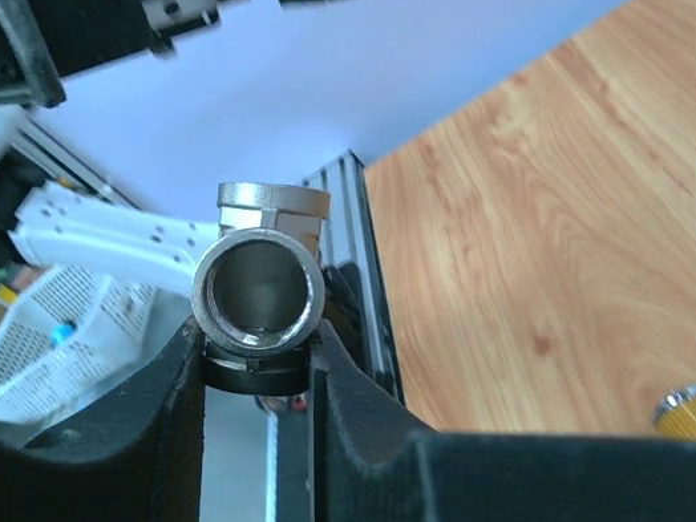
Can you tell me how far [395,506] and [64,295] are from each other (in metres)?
1.038

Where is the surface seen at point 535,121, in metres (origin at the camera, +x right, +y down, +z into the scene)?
(0.184, -0.138, 0.588)

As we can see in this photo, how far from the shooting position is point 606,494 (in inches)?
1.36

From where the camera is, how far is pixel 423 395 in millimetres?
466

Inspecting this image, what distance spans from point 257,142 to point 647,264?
19.18 inches

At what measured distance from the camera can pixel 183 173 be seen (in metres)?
0.765

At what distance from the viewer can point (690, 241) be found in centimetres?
41.5

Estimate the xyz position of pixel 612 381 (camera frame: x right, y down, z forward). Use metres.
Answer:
(0.169, 0.078, 0.386)

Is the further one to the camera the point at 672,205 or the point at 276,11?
the point at 276,11

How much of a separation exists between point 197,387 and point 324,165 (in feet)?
2.287

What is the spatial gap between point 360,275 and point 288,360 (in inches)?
19.13

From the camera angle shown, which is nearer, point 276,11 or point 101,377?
point 276,11

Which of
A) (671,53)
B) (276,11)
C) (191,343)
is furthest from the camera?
(276,11)

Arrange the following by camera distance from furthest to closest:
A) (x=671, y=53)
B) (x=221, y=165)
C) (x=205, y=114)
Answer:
(x=221, y=165) > (x=205, y=114) > (x=671, y=53)

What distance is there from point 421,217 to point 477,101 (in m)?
0.167

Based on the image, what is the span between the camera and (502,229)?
52.5cm

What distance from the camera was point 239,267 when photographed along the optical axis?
112 mm

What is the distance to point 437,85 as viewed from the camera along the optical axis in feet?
2.312

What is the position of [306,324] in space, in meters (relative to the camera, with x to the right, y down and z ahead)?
(-0.008, 0.012, 0.112)

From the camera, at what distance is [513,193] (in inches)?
21.47

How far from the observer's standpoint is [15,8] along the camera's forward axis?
0.530 feet

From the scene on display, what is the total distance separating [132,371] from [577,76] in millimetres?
644

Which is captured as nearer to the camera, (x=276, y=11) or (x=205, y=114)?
(x=276, y=11)
